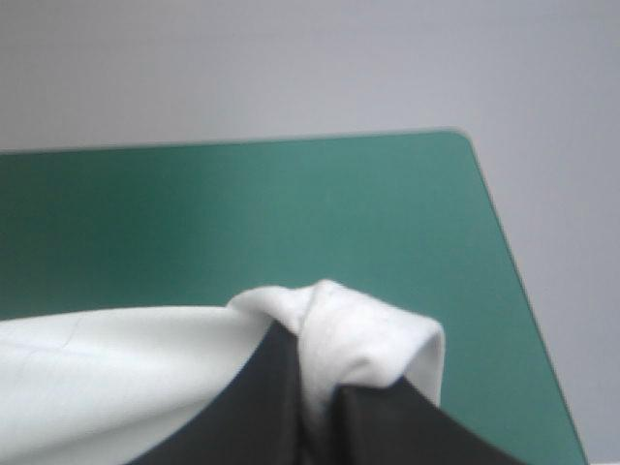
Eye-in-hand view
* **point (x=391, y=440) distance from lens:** 6.4 centimetres
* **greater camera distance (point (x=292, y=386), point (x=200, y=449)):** point (x=292, y=386)
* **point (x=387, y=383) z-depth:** 8.2 centimetres
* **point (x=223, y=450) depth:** 6.2 centimetres
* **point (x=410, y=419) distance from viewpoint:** 7.1 centimetres
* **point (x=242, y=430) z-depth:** 6.7 centimetres
